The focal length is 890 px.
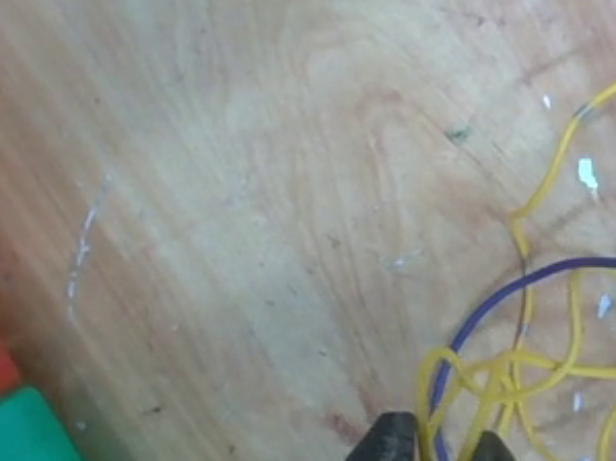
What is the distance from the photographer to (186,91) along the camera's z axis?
0.18 metres

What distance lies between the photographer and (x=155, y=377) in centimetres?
19.4

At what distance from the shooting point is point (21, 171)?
7.49 inches

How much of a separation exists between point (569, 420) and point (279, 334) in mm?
63

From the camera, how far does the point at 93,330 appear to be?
7.65 inches

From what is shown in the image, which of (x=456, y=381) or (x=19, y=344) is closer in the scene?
(x=456, y=381)

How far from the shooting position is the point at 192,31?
0.581ft

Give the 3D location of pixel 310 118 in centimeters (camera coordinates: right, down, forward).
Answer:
(0.1, -2.1, 17.5)

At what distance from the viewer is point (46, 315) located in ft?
0.64

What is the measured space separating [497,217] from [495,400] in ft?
0.12

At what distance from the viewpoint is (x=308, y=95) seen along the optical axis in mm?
175

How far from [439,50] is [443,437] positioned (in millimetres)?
78

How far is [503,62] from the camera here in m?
0.17

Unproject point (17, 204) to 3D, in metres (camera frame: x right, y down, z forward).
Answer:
(-0.058, -0.004, 0.192)

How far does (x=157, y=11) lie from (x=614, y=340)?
0.11 meters

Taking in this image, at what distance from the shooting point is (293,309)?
0.603 feet

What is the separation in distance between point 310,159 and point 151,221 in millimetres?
35

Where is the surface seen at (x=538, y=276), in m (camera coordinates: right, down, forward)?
(0.045, 0.009, 0.171)

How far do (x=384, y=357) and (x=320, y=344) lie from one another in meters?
0.01

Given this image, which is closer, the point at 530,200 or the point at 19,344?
the point at 530,200
